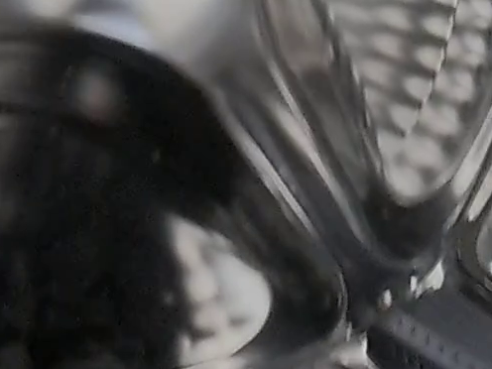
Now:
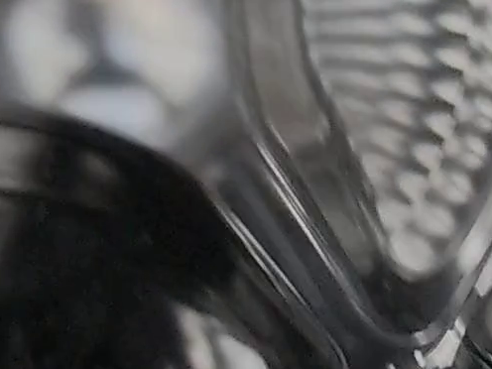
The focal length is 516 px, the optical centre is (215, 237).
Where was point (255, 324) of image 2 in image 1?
[258, 246]
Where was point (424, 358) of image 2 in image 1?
[418, 283]
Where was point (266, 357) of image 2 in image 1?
[268, 278]
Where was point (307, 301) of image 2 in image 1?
[310, 222]
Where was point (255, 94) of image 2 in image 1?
[267, 19]
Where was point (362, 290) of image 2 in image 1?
[362, 214]
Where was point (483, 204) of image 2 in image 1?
[474, 133]
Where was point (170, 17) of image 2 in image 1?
out of view
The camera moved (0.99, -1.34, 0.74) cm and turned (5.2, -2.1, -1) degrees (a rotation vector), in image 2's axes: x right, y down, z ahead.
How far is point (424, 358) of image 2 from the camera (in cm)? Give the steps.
Same point in image 1: (418, 283)
Lens distortion: too large to triangulate
Depth: about 28.7 cm
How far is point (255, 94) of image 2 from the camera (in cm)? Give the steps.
Same point in image 1: (267, 19)
Lens distortion: too large to triangulate
Depth: about 20.1 cm
